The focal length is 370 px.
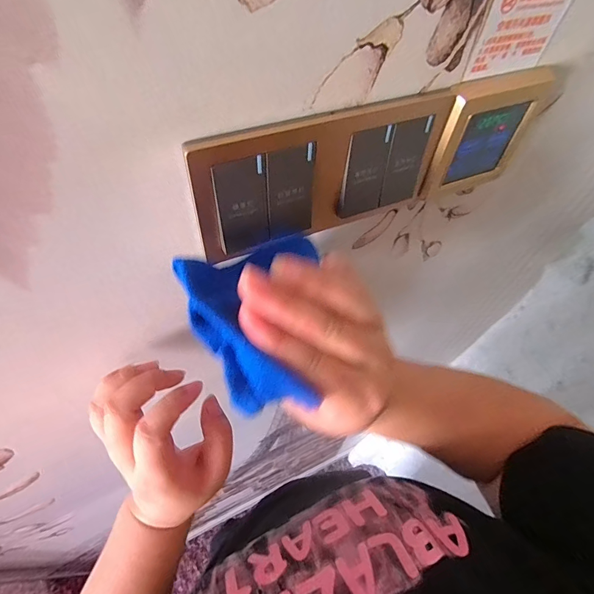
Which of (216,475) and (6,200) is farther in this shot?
(216,475)

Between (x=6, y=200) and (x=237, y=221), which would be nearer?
(x=6, y=200)

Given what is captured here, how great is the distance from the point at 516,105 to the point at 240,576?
37.1cm

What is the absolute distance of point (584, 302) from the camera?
55.6 centimetres

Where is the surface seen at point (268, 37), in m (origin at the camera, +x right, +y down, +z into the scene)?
(-0.012, -0.114, 0.164)

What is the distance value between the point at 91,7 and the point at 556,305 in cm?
69.7

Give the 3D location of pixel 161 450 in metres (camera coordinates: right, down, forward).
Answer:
(-0.084, 0.096, 0.232)

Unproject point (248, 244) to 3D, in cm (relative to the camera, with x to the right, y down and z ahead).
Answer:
(-3.1, -3.4, 24.1)

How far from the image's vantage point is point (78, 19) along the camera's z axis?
0.429ft

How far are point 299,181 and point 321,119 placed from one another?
36 millimetres

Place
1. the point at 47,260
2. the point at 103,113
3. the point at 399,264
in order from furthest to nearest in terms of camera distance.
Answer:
the point at 399,264 → the point at 47,260 → the point at 103,113

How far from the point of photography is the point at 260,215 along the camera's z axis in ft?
0.749

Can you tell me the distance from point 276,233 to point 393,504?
0.676ft

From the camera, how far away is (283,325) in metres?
0.169

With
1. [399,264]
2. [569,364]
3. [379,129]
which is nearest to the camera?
[379,129]

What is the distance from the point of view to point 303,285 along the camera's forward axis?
168 mm

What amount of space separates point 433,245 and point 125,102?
0.330 meters

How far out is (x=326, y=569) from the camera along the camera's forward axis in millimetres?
232

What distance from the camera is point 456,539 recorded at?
23.4cm

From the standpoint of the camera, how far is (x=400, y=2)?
17.9 cm

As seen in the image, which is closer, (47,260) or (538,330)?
(47,260)

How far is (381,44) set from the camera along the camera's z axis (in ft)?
0.626

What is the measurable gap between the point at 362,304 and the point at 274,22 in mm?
131
